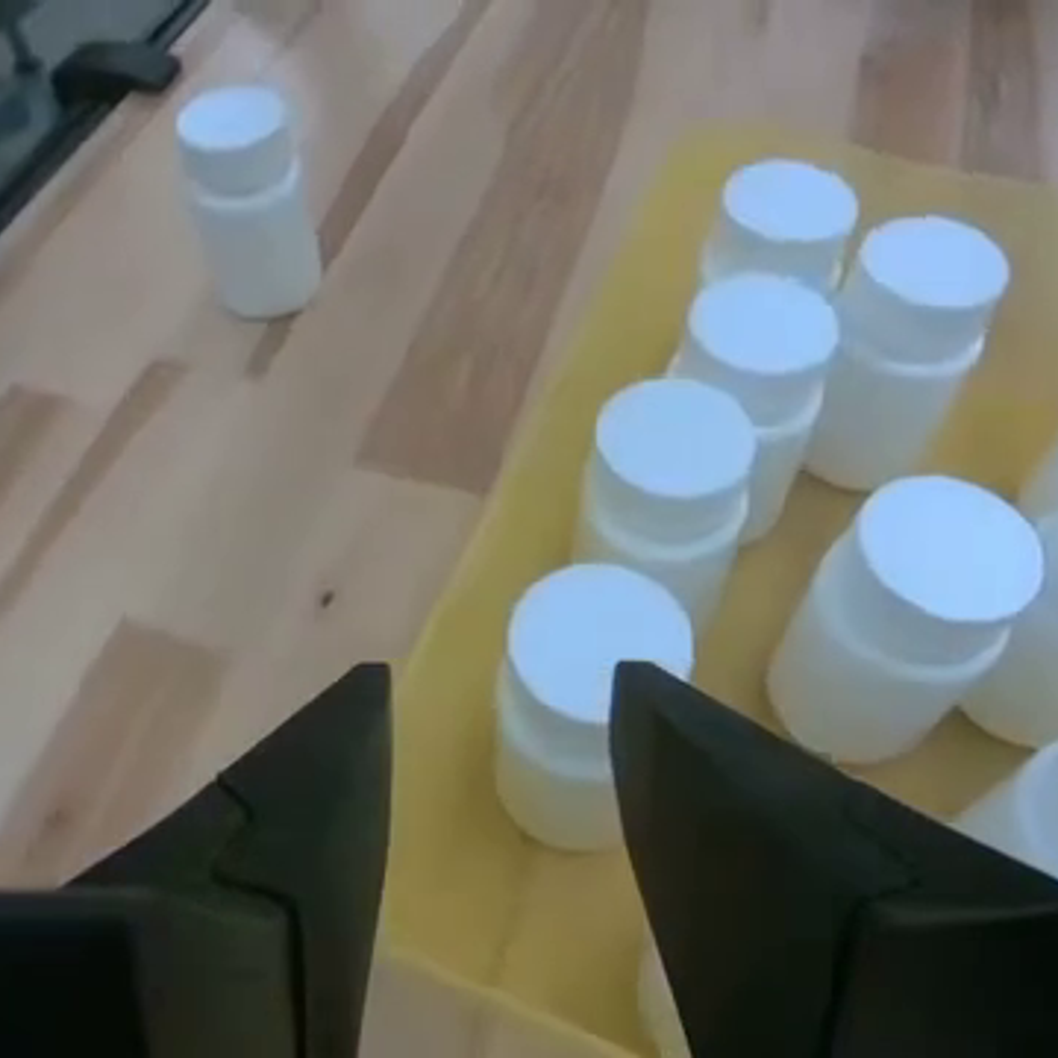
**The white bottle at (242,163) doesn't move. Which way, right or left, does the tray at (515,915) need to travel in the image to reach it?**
left

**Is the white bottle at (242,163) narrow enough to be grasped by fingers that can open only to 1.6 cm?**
no

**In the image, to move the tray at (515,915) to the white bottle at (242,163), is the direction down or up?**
up

